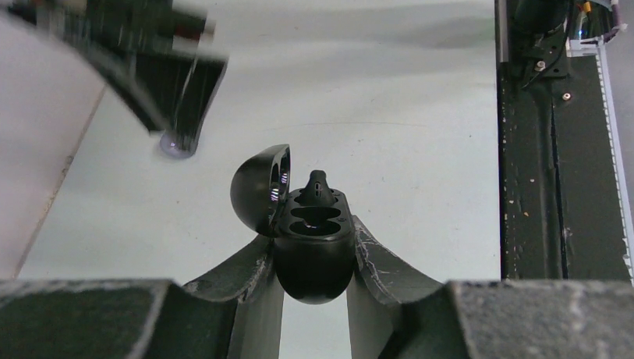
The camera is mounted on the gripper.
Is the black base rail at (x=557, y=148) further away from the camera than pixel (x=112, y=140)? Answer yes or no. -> no
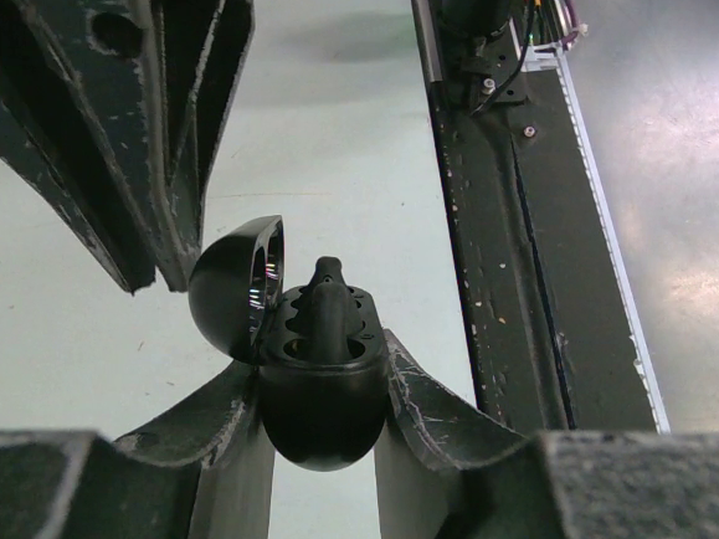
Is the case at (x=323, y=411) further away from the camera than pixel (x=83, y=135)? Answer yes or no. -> no
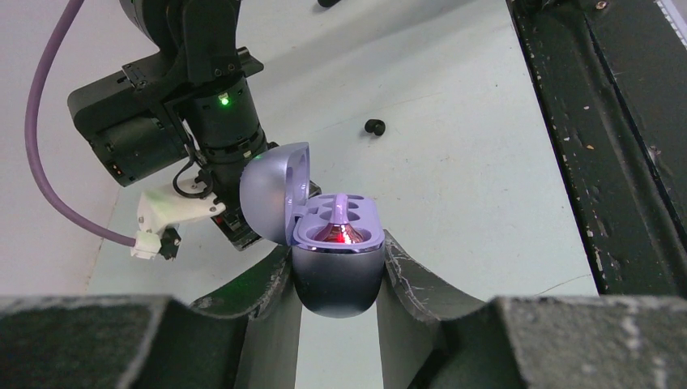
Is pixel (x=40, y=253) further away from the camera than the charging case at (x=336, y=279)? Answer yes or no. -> yes
